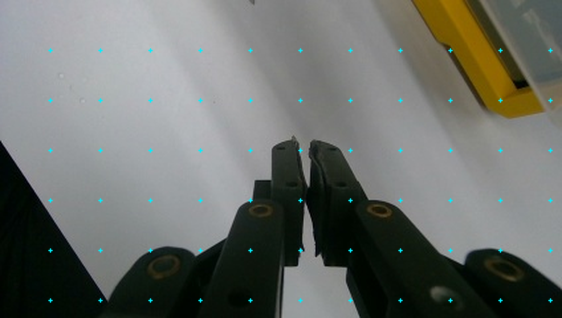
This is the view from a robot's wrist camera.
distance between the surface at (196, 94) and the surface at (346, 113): 4 inches.
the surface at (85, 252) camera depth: 8 inches.
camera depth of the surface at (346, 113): 9 inches.
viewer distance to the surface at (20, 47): 8 inches.
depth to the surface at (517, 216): 9 inches.
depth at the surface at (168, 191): 8 inches.
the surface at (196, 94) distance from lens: 8 inches.
